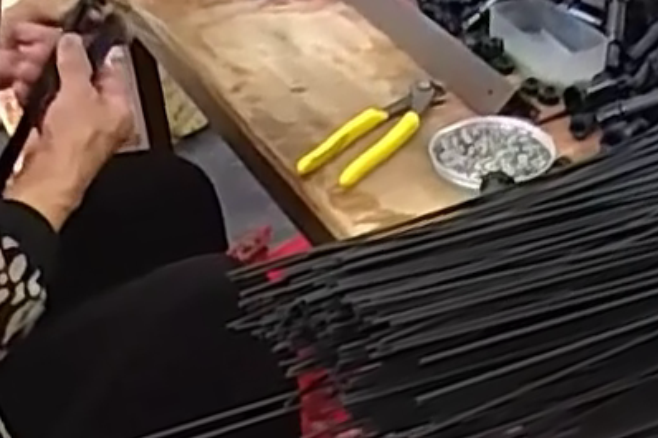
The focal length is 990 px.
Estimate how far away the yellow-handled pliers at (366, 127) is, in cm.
76.3
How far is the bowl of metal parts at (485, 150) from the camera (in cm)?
73.2
